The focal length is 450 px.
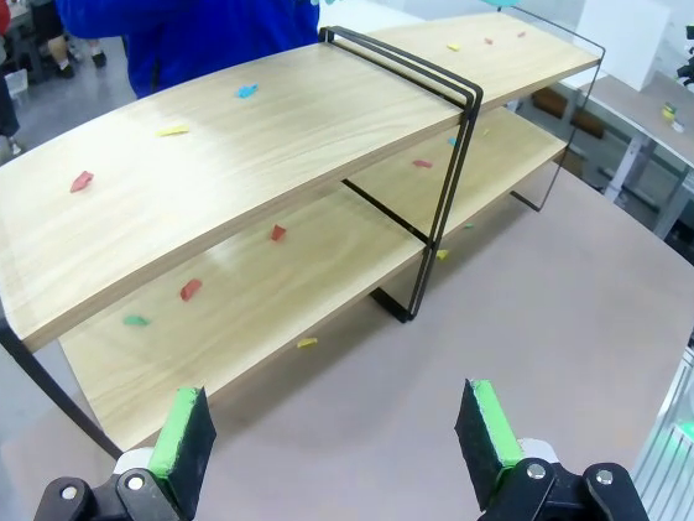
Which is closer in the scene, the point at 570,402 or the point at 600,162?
the point at 570,402

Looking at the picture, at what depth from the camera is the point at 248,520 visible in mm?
440

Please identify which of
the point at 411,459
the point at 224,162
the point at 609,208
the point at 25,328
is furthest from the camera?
the point at 609,208

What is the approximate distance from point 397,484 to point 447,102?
42.4 cm

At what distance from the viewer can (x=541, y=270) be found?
29.09 inches

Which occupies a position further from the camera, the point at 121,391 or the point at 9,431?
the point at 9,431

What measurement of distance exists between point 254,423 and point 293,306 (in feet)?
0.594

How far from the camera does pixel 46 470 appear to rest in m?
0.435

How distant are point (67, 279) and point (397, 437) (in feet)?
1.407

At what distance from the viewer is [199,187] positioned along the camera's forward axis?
0.287 metres

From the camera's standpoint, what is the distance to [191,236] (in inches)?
10.11

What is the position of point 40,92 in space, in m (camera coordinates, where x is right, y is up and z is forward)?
(-2.255, 1.270, 2.613)

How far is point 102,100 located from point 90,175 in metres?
2.801

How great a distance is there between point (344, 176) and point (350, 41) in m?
0.218

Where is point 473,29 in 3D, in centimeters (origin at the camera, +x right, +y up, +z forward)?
(18.5, 33.9, 58.0)

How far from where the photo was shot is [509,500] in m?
0.083

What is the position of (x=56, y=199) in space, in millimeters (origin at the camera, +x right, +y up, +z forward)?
(-206, 45, 271)

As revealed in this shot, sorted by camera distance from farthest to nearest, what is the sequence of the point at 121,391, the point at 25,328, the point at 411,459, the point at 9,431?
1. the point at 9,431
2. the point at 411,459
3. the point at 121,391
4. the point at 25,328

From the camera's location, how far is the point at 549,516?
8.6cm

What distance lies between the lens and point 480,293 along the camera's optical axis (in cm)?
69.2

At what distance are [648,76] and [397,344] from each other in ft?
7.032

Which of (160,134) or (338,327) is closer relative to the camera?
(160,134)

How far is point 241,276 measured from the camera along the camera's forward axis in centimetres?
47.2
